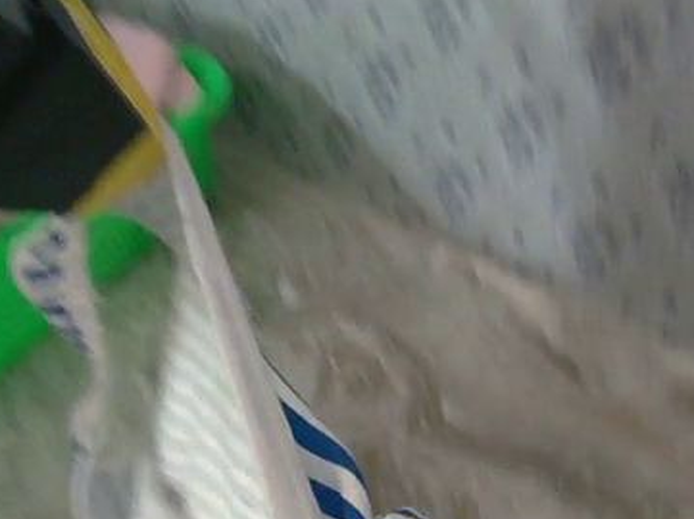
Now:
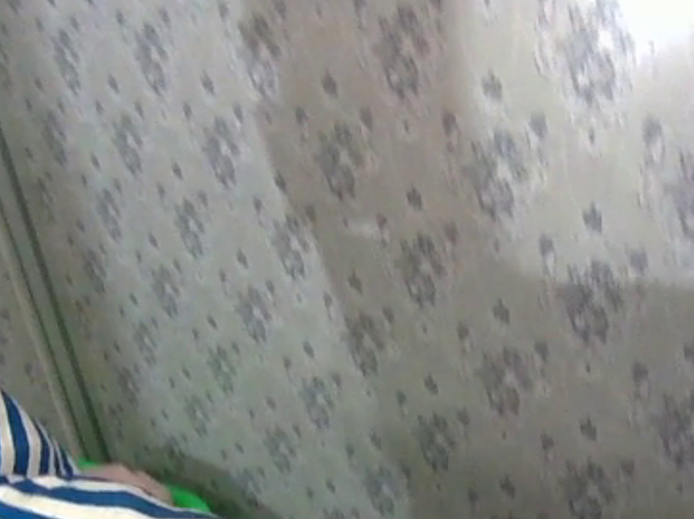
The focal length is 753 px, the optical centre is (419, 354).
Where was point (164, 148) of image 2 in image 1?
out of view
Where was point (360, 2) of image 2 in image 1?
out of view
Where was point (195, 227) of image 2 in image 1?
out of view
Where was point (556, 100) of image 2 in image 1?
out of view
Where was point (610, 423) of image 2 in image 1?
out of view
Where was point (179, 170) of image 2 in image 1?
out of view
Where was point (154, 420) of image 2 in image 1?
out of view
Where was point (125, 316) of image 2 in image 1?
out of view
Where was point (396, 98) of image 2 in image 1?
out of view
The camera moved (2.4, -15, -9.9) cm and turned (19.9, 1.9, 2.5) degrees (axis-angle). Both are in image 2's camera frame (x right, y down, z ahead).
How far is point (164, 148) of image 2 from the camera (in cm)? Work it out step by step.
Same point in image 1: out of view, so can't triangulate
Depth by eye ≈ 58.3 cm
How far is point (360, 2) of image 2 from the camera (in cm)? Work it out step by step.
Same point in image 1: out of view, so can't triangulate
Depth by eye ≈ 42.1 cm
